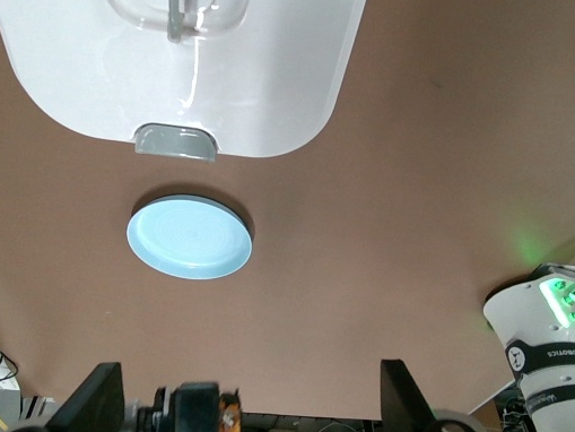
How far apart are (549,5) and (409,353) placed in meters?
0.750

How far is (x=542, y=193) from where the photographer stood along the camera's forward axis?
2.006ft

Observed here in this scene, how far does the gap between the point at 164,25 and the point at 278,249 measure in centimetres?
45.8

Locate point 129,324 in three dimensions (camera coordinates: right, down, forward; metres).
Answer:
(-0.323, 0.220, 0.887)

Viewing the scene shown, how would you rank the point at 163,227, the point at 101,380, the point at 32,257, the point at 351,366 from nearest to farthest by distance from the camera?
the point at 101,380, the point at 163,227, the point at 32,257, the point at 351,366

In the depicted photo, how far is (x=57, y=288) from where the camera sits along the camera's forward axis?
2.597ft

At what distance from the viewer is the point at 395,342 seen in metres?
0.933

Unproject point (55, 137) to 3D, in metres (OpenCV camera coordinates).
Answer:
(-0.291, -0.099, 0.540)

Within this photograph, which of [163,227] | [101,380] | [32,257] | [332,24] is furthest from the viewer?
[32,257]

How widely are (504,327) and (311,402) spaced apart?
2.029 feet

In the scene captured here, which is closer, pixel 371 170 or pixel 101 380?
pixel 101 380

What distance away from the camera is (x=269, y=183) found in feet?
1.965

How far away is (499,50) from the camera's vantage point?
1.505 ft

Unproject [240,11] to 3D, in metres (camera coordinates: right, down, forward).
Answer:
(-0.031, -0.132, 0.280)

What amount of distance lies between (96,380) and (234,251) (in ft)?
1.844

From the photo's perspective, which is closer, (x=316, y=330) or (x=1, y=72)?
(x=1, y=72)

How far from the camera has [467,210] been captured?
637 millimetres

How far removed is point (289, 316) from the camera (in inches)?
33.69

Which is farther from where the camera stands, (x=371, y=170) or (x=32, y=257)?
(x=32, y=257)

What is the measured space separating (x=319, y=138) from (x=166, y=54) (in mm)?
272

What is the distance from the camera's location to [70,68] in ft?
1.001

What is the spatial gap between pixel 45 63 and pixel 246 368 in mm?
874

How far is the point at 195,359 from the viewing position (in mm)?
1001
